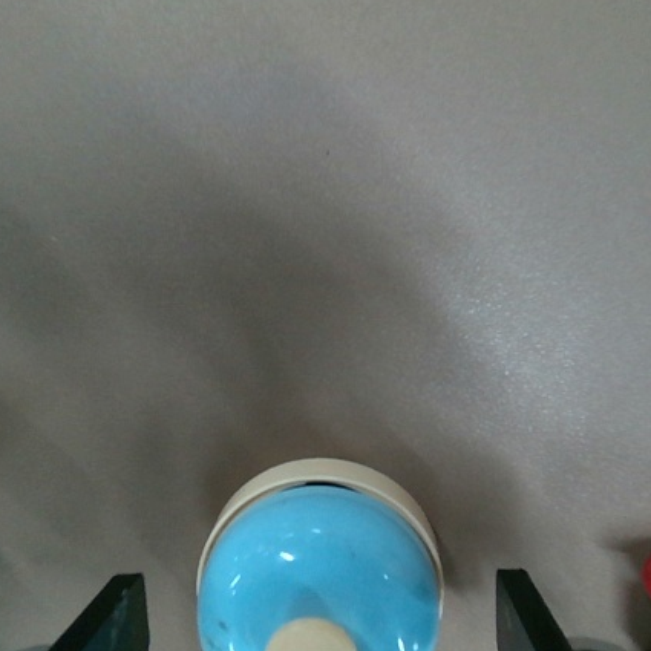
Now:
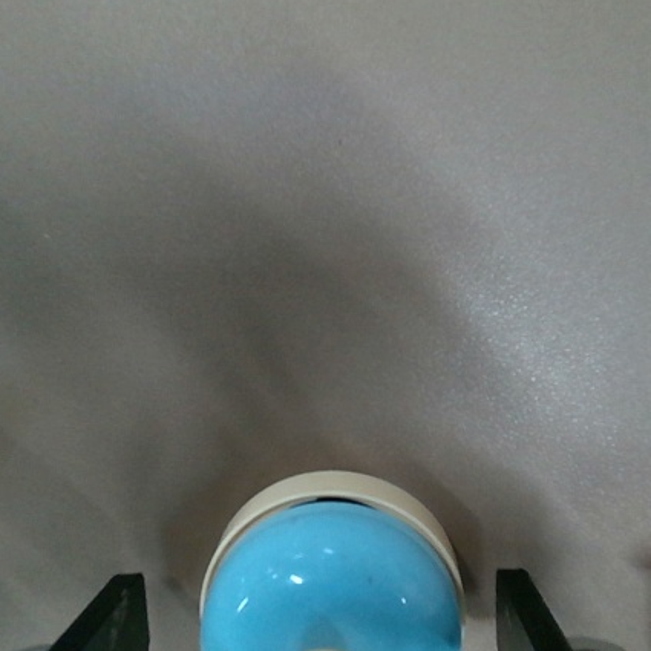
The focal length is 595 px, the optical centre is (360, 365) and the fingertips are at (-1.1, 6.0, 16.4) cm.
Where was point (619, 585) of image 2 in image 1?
[587, 565]
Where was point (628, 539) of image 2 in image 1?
[596, 522]
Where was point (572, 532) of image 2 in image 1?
[543, 515]
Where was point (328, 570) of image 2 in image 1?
[315, 548]
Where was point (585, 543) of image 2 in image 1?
[556, 525]
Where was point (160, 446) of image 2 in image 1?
[159, 435]
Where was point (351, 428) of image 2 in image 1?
[338, 418]
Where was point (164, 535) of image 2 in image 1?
[165, 518]
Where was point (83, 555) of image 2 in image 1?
[89, 537]
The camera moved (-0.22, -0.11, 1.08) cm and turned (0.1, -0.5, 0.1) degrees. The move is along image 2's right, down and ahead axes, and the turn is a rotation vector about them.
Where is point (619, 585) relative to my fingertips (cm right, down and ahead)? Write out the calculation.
In image 1: (587, 565)
Lens distortion: small
With the camera's turn undone = (587, 565) rotated by (-0.1, 0.5, -0.1) degrees = (593, 566)
Shift in x = 593 − 619 = -26 px
Pixels from centre = 593 − 360 = 233 px
Depth = (focal length × move right − pixels from centre × move ahead) / shift = (595 × (-0.22) − 233 × 1.08) / (-26) = (-130.9 − 251.64) / (-26) = -382.54 / (-26) = 14.7 cm
Right of the camera = (x − centre x) × depth / focal length = (619 − 360) × 14.7 / 595 = 6.4 cm
Down from the camera = (y − centre y) × depth / focal length = (585 − 365) × 14.7 / 595 = 5.4 cm
Offset = (right, down, depth) − fingertips = (6.4, 5.4, 14.7) − (-1.1, 6.0, 16.4) = (7.5, -0.6, -1.7) cm
Between the fingers? no
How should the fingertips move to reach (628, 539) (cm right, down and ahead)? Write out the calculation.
In image 1: (596, 522)
Lens distortion: small
With the camera's turn undone = (596, 522) rotated by (-0.1, 0.5, -0.1) degrees = (602, 523)
Shift in x = 602 − 628 = -26 px
Pixels from centre = 602 − 360 = 242 px
Depth = (focal length × move right − pixels from centre × move ahead) / shift = (595 × (-0.22) − 242 × 1.08) / (-26) = (-130.9 − 261.36) / (-26) = -392.26 / (-26) = 15.1 cm
Right of the camera = (x − centre x) × depth / focal length = (628 − 360) × 15.1 / 595 = 6.8 cm
Down from the camera = (y − centre y) × depth / focal length = (539 − 365) × 15.1 / 595 = 4.4 cm
Offset = (right, down, depth) − fingertips = (6.8, 4.4, 15.1) − (-1.1, 6.0, 16.4) = (7.9, -1.6, -1.3) cm
Between the fingers? no
